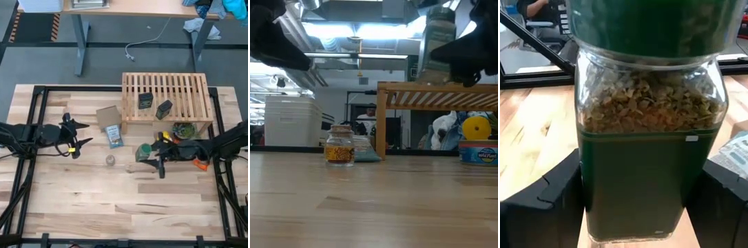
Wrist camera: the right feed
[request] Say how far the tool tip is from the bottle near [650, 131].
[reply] Something like 4.9 cm.
